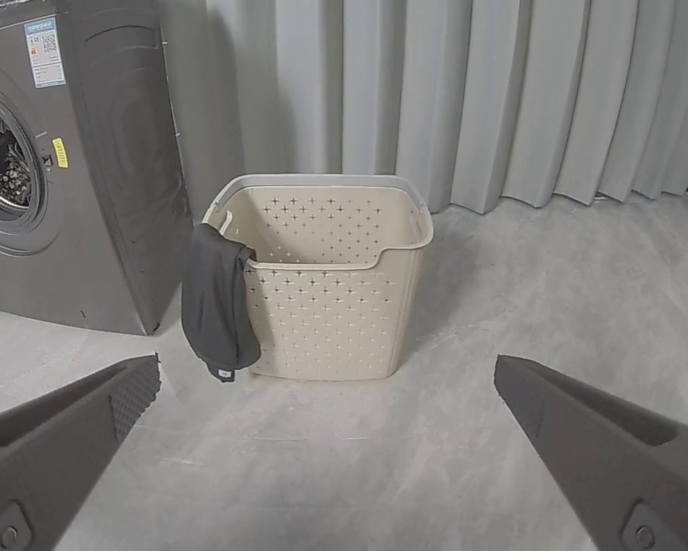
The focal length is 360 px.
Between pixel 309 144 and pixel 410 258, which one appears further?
pixel 309 144

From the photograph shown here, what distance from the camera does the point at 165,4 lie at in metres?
0.733

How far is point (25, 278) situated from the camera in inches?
27.45

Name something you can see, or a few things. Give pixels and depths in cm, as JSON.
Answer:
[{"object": "basket", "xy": [331, 280], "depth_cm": 57.8}]

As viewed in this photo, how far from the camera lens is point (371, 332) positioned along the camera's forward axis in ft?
2.172

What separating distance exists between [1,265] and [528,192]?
1665mm

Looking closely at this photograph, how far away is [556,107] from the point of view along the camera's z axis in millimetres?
1026

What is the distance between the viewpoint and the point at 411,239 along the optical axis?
27.33 inches

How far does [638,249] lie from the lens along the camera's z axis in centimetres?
109.8

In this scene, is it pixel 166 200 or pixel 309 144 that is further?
pixel 309 144

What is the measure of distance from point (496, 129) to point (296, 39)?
2.272 ft

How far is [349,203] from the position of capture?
2.472 feet

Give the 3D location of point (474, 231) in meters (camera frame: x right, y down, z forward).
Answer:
(0.446, -0.137, 1.201)

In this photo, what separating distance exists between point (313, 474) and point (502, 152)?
107.8 centimetres

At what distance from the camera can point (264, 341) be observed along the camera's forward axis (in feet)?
2.238

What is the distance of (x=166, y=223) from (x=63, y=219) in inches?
11.13

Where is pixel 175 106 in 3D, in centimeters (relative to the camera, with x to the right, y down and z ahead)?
(-50.7, -48.6, 92.5)

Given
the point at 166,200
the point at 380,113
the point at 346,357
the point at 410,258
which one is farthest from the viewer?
the point at 380,113
